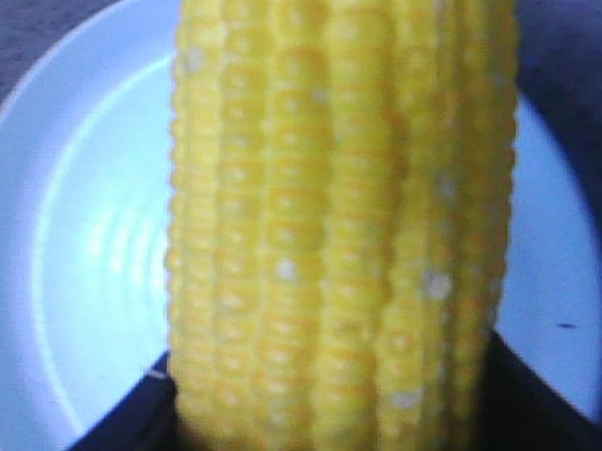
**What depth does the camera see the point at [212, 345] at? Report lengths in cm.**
I'd say 8.6 cm.

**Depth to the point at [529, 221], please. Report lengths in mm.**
It's about 198 mm away.

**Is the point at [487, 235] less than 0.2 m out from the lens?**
yes

